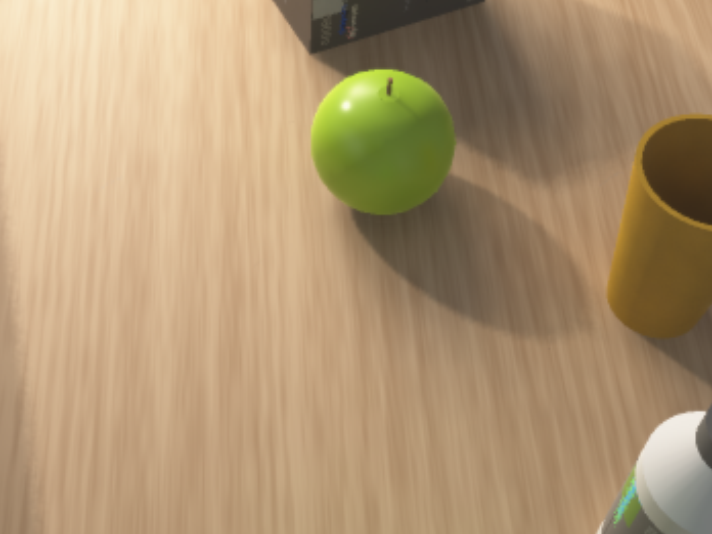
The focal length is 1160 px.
greater camera distance (the bottle located at (694, 508), the spot at pixel (510, 410))	The spot at pixel (510, 410)
greater camera distance (the spot at pixel (3, 264), the spot at pixel (287, 17))	The spot at pixel (287, 17)
the spot at pixel (526, 428) depth (from camera)	55.4 centimeters
the spot at pixel (508, 267) depth estimate	61.3 centimeters
